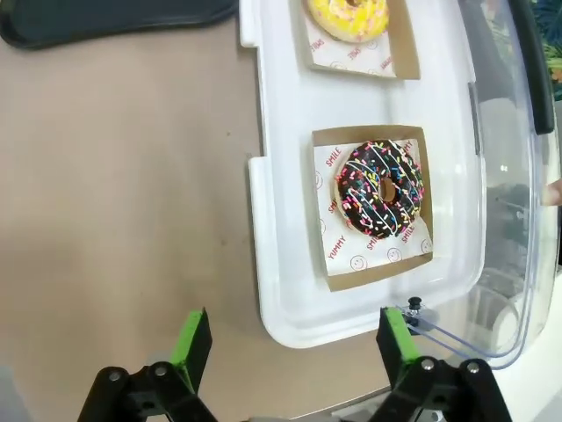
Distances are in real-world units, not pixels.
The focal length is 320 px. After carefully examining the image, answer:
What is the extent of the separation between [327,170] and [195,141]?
0.11 metres

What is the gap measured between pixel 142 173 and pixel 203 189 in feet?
0.18

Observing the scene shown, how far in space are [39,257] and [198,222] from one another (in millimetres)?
160

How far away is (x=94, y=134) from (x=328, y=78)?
208 mm

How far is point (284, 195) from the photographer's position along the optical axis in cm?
25.7

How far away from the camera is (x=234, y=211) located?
10.48 inches

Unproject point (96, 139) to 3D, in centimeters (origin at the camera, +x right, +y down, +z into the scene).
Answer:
(-15.4, -7.0, 23.9)

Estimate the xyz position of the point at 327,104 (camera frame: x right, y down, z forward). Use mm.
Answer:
(44, -99, 256)

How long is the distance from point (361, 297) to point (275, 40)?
0.23m

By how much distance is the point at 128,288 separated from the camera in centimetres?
25.8

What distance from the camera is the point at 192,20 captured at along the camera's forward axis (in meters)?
0.24

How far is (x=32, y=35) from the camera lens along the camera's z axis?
0.672ft

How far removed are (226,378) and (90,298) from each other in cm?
14.9

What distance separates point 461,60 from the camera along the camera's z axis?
28.0 centimetres

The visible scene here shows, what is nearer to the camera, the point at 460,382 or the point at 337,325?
the point at 460,382

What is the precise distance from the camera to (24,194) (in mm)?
232

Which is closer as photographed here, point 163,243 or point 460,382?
point 460,382

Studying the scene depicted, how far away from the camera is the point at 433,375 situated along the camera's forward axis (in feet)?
0.28

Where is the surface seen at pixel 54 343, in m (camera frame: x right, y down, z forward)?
(-0.219, 0.121, 0.247)

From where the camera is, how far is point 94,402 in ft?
0.24

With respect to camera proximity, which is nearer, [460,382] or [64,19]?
[460,382]
